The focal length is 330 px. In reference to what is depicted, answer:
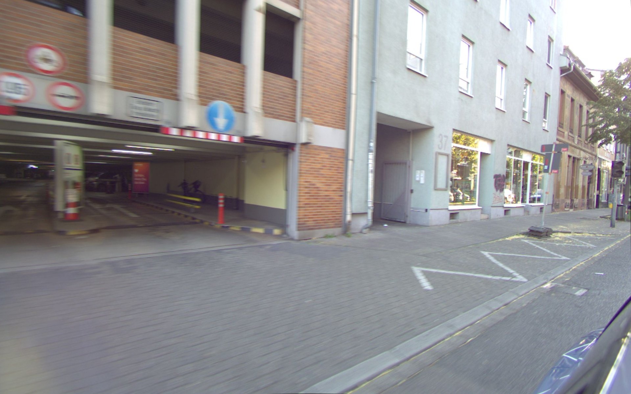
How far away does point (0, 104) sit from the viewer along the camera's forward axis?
165 inches

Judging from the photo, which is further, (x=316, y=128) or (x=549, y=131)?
(x=549, y=131)

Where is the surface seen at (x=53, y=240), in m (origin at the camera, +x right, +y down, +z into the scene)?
(-4.85, 0.86, 6.13)

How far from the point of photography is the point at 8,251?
514 cm

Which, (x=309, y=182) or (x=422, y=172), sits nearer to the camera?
(x=309, y=182)

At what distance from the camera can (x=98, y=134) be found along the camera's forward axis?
27.1 ft

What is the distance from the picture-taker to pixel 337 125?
26.5 feet

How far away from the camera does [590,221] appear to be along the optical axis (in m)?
15.8

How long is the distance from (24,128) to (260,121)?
219 inches

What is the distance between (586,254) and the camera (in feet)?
26.0

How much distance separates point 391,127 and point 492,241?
17.2 ft

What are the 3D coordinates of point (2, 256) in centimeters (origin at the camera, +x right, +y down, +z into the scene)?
(-470, 92, 496)

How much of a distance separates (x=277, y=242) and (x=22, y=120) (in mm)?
5327

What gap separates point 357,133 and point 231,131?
11.0 feet

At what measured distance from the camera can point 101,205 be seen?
13.4m

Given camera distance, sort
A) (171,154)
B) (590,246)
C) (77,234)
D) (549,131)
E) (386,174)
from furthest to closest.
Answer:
(549,131)
(171,154)
(386,174)
(590,246)
(77,234)

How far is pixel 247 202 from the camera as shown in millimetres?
10286

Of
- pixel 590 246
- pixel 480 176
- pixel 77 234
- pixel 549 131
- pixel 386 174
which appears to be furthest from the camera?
pixel 549 131

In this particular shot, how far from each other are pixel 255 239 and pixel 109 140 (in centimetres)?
585

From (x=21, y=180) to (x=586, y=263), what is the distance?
1805 centimetres

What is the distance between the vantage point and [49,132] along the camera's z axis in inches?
302

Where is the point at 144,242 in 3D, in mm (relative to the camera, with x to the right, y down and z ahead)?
(-3143, 902, 6145)

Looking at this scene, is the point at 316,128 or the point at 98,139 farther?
the point at 98,139
